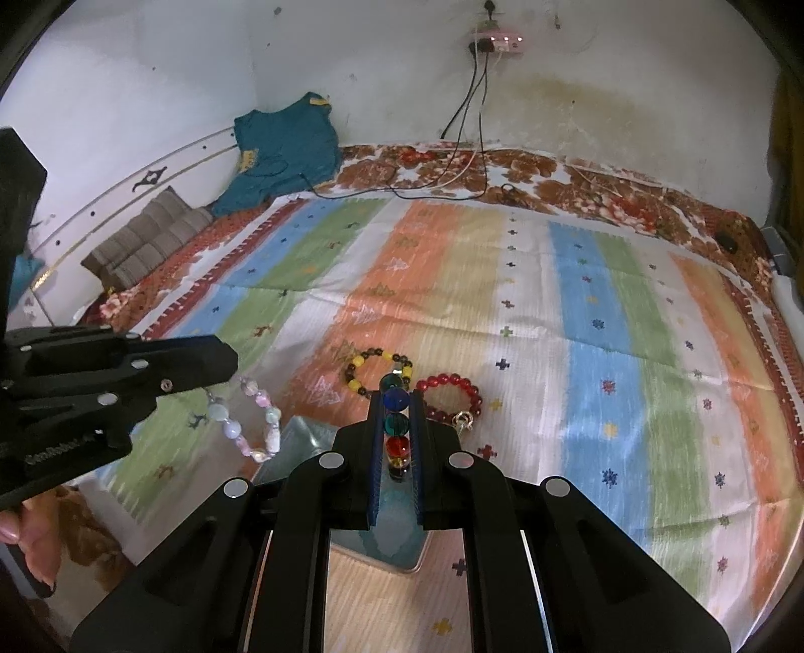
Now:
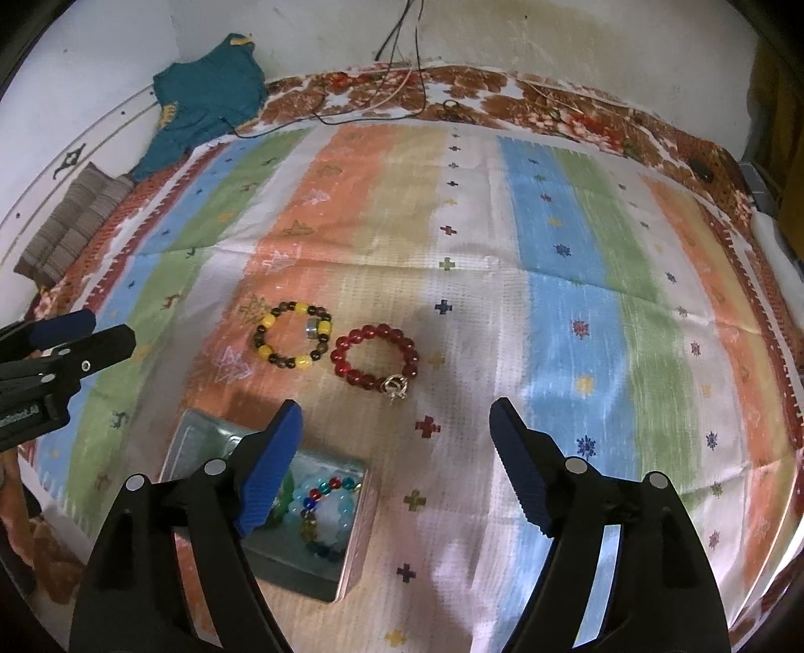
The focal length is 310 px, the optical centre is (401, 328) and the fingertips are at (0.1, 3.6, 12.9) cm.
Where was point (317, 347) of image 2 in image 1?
[400, 386]
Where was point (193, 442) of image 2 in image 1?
[289, 446]
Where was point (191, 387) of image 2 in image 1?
[283, 404]
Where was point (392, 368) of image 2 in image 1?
[460, 407]
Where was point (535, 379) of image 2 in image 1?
[571, 424]
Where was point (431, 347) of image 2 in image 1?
[492, 393]
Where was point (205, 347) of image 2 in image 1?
[299, 374]
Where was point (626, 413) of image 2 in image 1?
[643, 455]
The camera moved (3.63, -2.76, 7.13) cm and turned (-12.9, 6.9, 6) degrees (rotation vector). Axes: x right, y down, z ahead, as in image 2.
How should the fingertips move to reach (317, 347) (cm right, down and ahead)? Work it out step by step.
Same point in image 1: (400, 386)
Lens distortion: too large to triangulate
Estimated depth ~ 26.7 cm
Right of the camera ~ -7.4 cm
Down from the camera ~ 1.7 cm
From the fingertips = (right, down, depth) - fingertips = (-7.4, 1.7, 26.7) - (0.1, 3.6, 12.9) = (-7.5, -1.9, 13.8) cm
Is that point where the fingertips would close? no
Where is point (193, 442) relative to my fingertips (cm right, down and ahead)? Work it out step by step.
Same point in image 1: (289, 446)
Lens distortion: too large to triangulate
Estimated depth ~ 17.7 cm
Right of the camera ~ -15.2 cm
Down from the camera ~ 8.3 cm
From the fingertips = (right, down, depth) - fingertips = (-15.2, 8.3, 17.7) - (0.1, 3.6, 12.9) = (-15.3, 4.7, 4.8) cm
Is that point where the fingertips would close? no
